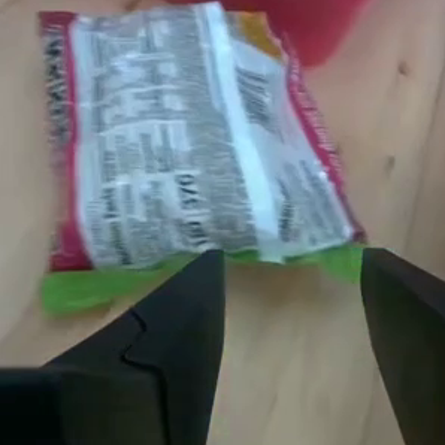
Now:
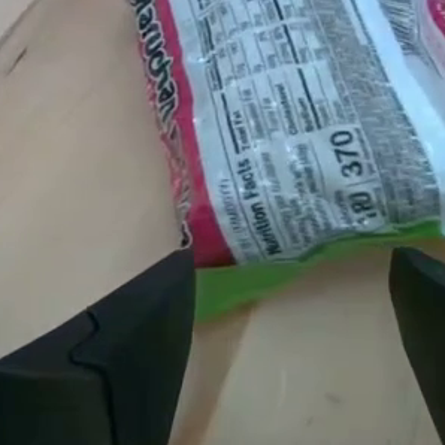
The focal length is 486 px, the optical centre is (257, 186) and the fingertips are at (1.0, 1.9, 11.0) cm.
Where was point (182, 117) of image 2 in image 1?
[68, 150]
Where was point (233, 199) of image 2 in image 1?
[97, 217]
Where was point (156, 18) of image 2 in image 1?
[62, 69]
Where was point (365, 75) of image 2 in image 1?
[214, 135]
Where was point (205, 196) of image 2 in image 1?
[75, 213]
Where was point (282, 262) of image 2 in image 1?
[131, 271]
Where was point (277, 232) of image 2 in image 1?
[128, 246]
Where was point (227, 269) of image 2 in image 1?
[87, 273]
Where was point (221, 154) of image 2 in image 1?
[93, 182]
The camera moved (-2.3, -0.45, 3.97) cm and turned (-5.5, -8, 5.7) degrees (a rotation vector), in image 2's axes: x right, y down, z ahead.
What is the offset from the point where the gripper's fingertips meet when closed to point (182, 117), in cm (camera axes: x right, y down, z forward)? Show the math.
Same point in image 1: (68, 150)
Lens distortion: small
Corrected for the turn = (68, 150) rotated by (5.5, 8, -5.7) degrees = (136, 120)
Parallax in x = 136 − 182 = -46 px
Pixels from centre = 136 − 257 = -121 px
Depth = (focal length × move right − pixels from centre × move ahead) ÷ parallax = (486 × (-2.3) − (-121) × 3.97) ÷ (-46) = (-1117.8 − (-480.37)) ÷ (-46) = -637.43 ÷ (-46) = 13.9 cm
Right of the camera = (x − centre x) × depth ÷ focal length = (182 − 257) × 13.9 ÷ 486 = -2.1 cm
Down from the camera = (y − centre y) × depth ÷ focal length = (117 − 186) × 13.9 ÷ 486 = -2.0 cm
Offset = (right, down, depth) − fingertips = (-2.1, -2.0, 13.9) − (1.0, 1.9, 11.0) = (-3.1, -3.9, 2.9) cm
Would closing now pinch that exact spot? no
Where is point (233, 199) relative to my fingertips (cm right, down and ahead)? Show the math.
Same point in image 1: (97, 217)
Lens distortion: small
Corrected for the turn = (97, 217) rotated by (5.5, 8, -5.7) degrees = (171, 182)
Parallax in x = 171 − 233 = -62 px
Pixels from centre = 171 − 257 = -86 px
Depth = (focal length × move right − pixels from centre × move ahead) ÷ parallax = (486 × (-2.3) − (-86) × 3.97) ÷ (-62) = (-1117.8 − (-341.42)) ÷ (-62) = -776.38 ÷ (-62) = 12.5 cm
Right of the camera = (x − centre x) × depth ÷ focal length = (233 − 257) × 12.5 ÷ 486 = -0.6 cm
Down from the camera = (y − centre y) × depth ÷ focal length = (199 − 186) × 12.5 ÷ 486 = 0.3 cm
Offset = (right, down, depth) − fingertips = (-0.6, 0.3, 12.5) − (1.0, 1.9, 11.0) = (-1.6, -1.6, 1.5) cm
Would closing now pinch that exact spot? no
